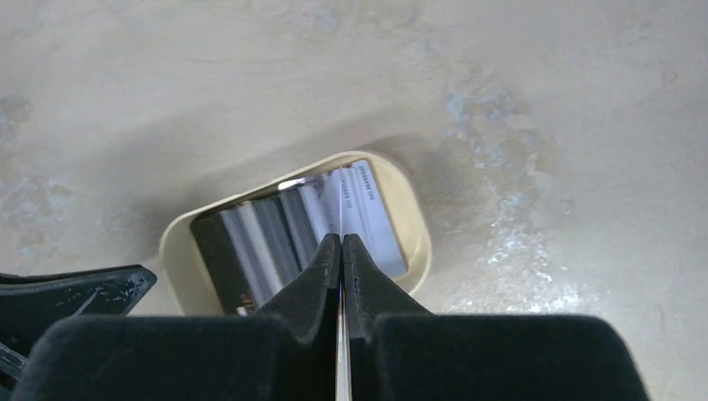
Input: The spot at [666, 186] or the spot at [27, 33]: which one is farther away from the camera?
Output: The spot at [27, 33] is the farther one.
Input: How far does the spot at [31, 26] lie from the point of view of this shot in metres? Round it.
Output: 0.33 metres.
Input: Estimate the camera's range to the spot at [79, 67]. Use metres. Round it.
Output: 0.33 metres from the camera.
